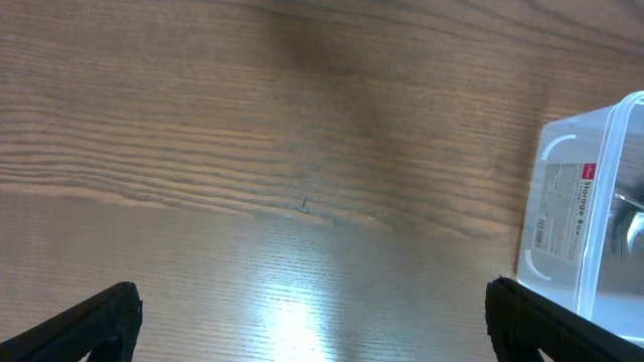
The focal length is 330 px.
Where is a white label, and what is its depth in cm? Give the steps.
Location: (569, 180)
Edges: (555, 255), (572, 164)
Size in pixels = sqrt((572 - 555)^2 + (255 - 164)^2) = 93 px
Actual size ≈ 7.7 cm
Distance from the camera = focal length * actual size / size in pixels = 330 * 7.7 / 93 = 27.3 cm
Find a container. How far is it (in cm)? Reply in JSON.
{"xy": [580, 267], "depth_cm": 23.8}
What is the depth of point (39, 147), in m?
0.306
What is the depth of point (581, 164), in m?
0.255
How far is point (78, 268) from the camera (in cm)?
31.2
